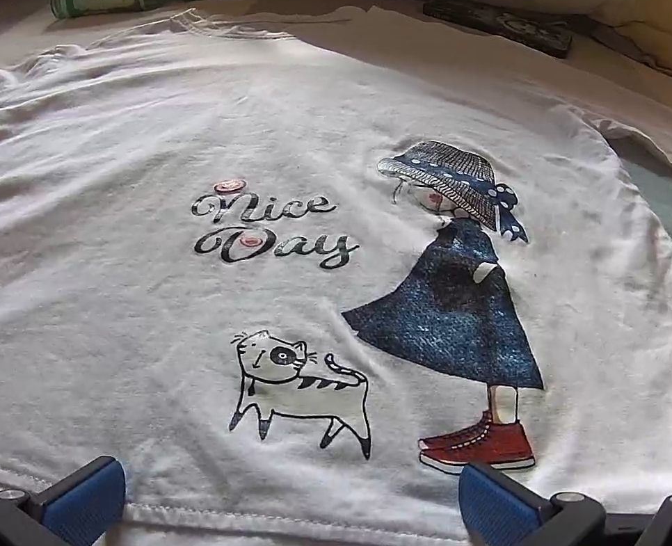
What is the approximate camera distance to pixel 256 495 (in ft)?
0.449

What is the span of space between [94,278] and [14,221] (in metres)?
0.070

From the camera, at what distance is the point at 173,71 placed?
360mm

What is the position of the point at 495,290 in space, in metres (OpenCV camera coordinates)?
(0.065, 0.006, 0.204)

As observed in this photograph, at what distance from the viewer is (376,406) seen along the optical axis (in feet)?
0.534

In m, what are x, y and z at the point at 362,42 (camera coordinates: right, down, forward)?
(0.025, -0.198, 0.412)

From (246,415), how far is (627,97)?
0.420m

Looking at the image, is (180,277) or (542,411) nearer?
(542,411)

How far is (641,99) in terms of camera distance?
1.279 ft

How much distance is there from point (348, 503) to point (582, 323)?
124 millimetres

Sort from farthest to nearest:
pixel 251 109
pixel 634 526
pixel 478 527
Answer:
pixel 251 109 > pixel 478 527 > pixel 634 526

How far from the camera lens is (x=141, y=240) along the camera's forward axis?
0.216m

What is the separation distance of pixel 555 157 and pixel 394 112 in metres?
0.101

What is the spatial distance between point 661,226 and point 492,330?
0.442 ft

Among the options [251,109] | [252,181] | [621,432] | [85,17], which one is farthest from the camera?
[85,17]

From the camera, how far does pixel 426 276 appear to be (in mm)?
209

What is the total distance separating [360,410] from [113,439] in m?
0.080

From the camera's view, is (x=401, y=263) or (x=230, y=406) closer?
(x=230, y=406)

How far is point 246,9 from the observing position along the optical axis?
49.7 centimetres

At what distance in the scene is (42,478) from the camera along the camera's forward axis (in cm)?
13.4

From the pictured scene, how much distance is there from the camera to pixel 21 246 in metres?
0.211

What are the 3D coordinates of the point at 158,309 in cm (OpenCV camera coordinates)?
(-6.7, 1.3, 18.8)

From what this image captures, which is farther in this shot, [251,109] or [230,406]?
[251,109]
